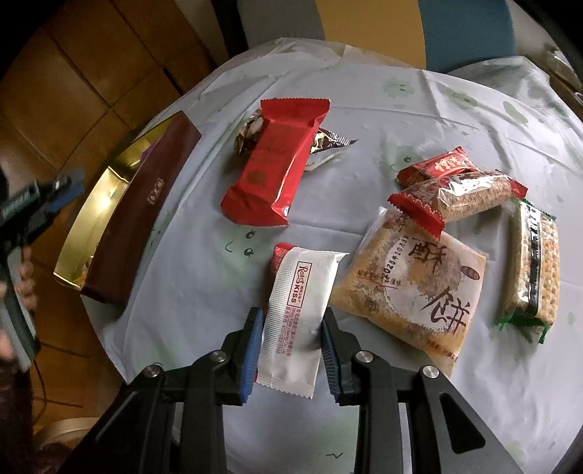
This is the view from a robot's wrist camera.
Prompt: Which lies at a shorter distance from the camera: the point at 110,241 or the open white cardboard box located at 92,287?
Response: Open white cardboard box not found

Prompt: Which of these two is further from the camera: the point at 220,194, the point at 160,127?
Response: point at 160,127

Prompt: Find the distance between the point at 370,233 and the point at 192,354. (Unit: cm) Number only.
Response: 14.8

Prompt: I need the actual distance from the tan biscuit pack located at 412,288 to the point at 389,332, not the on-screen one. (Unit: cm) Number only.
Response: 2.6

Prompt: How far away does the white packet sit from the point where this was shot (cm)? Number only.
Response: 11.0

